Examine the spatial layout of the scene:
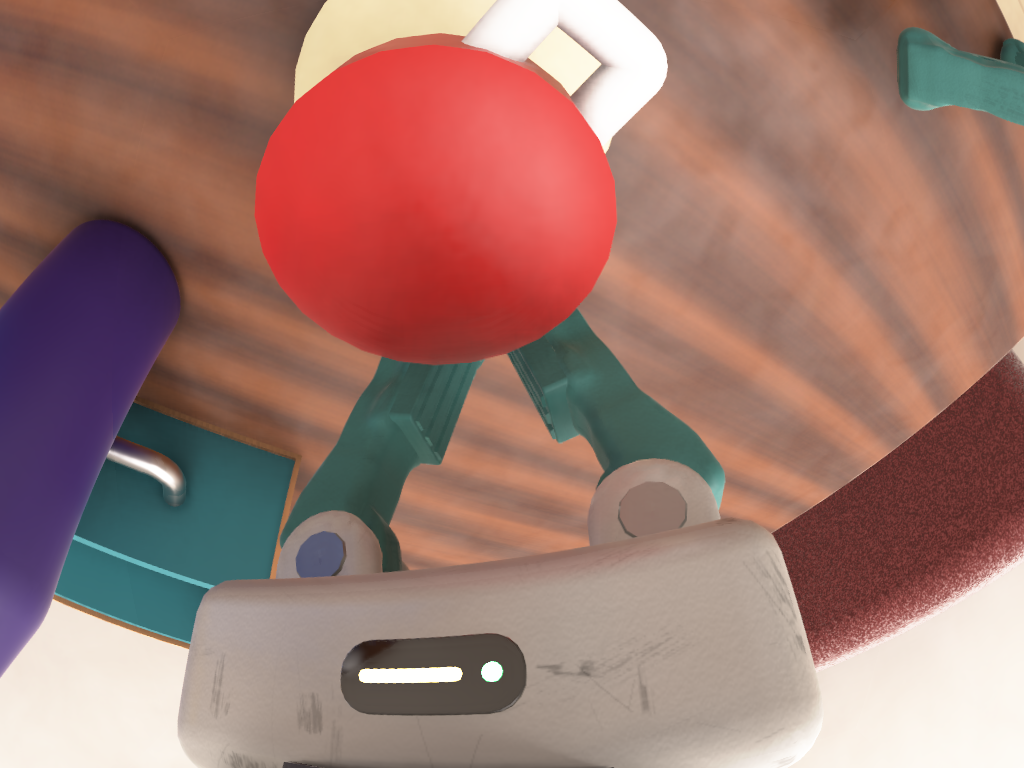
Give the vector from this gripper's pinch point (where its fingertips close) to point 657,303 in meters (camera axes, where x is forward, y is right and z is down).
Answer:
(0.080, 0.066, -0.013)

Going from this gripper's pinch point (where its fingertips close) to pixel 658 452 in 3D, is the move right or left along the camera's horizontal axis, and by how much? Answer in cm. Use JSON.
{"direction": "right", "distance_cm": 2.8}

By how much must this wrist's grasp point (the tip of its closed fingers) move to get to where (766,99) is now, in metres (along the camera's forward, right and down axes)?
(0.017, 0.092, -0.075)

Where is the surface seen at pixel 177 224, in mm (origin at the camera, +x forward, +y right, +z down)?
(159, -128, -61)

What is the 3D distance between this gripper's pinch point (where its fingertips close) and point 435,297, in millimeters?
52

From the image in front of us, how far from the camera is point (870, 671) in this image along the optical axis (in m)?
0.85

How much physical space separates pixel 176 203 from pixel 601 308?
0.565ft

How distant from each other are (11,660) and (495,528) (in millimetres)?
287

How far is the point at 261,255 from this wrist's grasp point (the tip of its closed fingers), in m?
0.11

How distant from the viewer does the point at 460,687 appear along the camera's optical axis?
0.04 meters

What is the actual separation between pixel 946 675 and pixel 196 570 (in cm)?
131.5

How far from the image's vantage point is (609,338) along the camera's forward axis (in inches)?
8.44

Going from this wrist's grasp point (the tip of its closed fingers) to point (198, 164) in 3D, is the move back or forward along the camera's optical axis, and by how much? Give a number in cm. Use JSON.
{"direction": "forward", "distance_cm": 2.2}

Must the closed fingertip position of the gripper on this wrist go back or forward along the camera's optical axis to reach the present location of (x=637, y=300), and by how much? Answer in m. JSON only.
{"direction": "forward", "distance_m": 0.079}

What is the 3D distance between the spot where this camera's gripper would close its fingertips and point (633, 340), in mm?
111

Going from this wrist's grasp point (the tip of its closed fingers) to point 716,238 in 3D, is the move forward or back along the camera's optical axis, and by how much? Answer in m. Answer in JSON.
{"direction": "forward", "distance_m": 0.058}

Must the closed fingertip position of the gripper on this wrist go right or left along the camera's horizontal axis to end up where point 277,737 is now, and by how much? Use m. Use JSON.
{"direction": "left", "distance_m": 0.018}

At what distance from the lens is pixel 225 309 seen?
7.48 inches

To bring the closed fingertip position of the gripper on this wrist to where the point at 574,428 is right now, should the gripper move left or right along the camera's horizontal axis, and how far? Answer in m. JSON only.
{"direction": "right", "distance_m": 0.018}

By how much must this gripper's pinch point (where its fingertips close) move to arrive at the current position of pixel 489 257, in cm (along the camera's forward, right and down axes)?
(-5.5, 0.3, 0.4)
